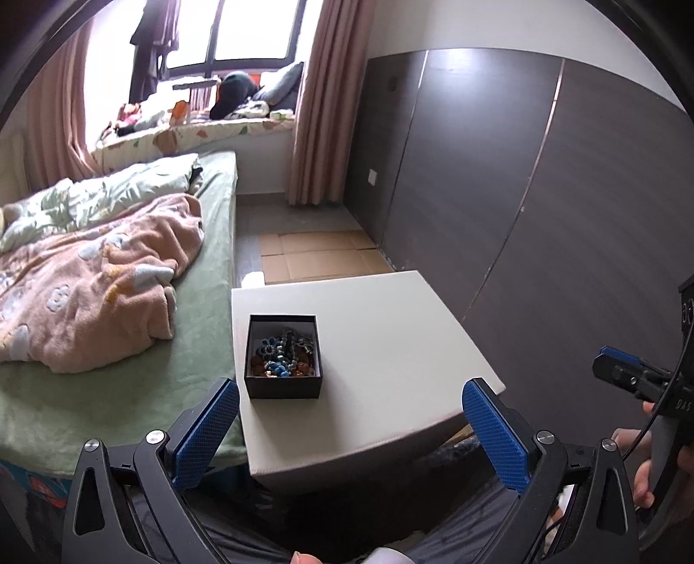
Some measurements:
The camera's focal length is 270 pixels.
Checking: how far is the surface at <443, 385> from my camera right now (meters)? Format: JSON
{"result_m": 0.411}
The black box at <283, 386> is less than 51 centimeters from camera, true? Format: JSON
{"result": true}
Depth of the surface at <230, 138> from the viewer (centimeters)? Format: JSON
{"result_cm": 140.0}
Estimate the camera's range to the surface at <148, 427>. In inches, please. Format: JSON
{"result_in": 10.5}
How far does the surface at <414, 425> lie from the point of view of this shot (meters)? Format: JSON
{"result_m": 0.350}
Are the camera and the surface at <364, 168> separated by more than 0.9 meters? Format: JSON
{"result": true}
